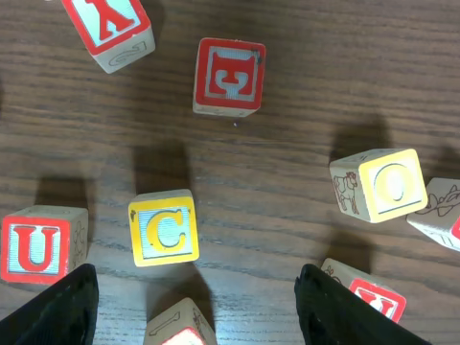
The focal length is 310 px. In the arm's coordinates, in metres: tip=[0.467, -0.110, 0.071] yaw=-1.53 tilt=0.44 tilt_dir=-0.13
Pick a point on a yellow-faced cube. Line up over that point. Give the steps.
Yellow-faced cube: pixel (161, 211)
Going straight down, the gripper lands at: (184, 244)
Offset right in the image ≈ -0.011 m
Offset up in the image ≈ 0.015 m
Image right, in the arm's axes = (cos(yaw), sin(yaw)) = (cos(-1.53), sin(-1.53)) = (0.041, -0.999)
Image up, in the arm's axes = (-sin(yaw), cos(yaw)) = (0.999, 0.041)
Move = offset right · image right + offset up · image up = -0.011 · (0.041, -0.999) + 0.015 · (0.999, 0.041) = (0.015, 0.012) m
Goal = tip + move = (0.467, -0.110) + (0.015, 0.012) = (0.482, -0.098) m
Length of the move = √(0.015² + 0.012²) = 0.019 m
Lined up already (within 0.02 m)? 0.019 < 0.02, so yes
